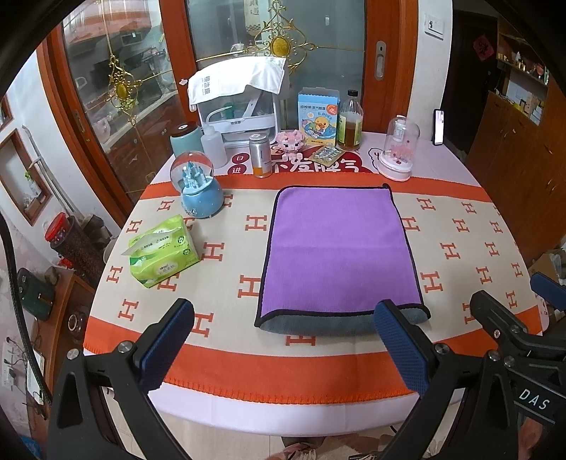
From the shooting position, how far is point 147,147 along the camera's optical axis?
87.7 centimetres

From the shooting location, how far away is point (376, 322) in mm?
107

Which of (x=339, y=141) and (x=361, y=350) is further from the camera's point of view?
(x=339, y=141)

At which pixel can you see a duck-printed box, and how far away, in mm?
(318, 119), 589 mm

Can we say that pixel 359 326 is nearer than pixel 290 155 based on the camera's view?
Yes

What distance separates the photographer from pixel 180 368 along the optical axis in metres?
0.286

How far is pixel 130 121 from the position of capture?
721mm

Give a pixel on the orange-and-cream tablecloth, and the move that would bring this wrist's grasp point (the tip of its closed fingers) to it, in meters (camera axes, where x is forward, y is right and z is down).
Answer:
(226,283), offset (0.252, -0.099, 0.045)

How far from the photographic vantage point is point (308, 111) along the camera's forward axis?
1.891ft

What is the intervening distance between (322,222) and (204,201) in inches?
10.17

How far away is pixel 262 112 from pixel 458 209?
64.8 centimetres

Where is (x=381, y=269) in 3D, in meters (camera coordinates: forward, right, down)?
(0.374, 0.186, 0.055)

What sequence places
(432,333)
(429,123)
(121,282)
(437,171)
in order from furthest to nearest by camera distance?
(429,123) → (437,171) → (121,282) → (432,333)

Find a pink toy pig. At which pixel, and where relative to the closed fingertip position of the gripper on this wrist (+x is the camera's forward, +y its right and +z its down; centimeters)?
(291,140), offset (43.8, 2.7, -31.4)

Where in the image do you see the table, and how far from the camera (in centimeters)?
(318, 407), 24.5 centimeters

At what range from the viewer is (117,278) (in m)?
0.396

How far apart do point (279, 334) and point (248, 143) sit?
0.601m

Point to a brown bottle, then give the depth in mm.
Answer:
[350, 122], 557 mm

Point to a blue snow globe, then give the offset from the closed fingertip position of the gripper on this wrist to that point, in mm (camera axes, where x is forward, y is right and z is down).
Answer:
(200, 189), offset (305, -174, -142)

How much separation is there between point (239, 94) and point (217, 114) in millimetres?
121

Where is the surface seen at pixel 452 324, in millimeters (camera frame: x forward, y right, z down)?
(290, 317, 157)

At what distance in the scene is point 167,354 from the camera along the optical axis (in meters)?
0.077

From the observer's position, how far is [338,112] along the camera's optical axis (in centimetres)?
56.0
